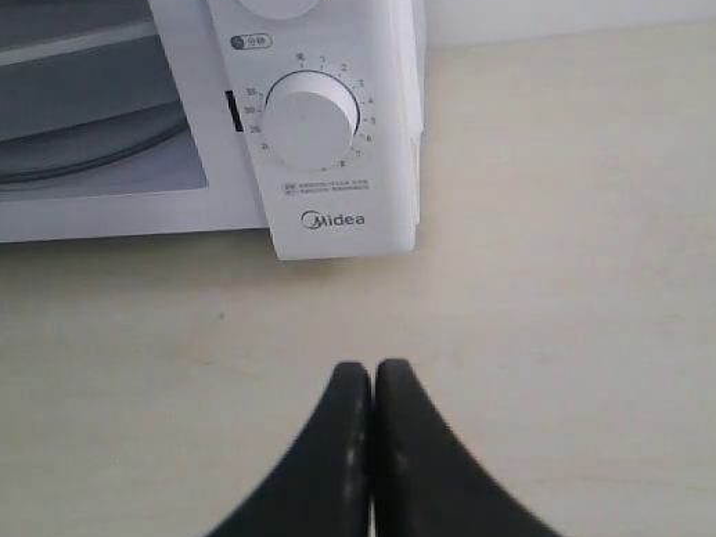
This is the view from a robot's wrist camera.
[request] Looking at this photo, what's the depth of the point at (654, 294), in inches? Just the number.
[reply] 14.3
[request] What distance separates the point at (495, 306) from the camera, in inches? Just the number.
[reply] 14.7
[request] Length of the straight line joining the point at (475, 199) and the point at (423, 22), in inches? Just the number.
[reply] 8.0
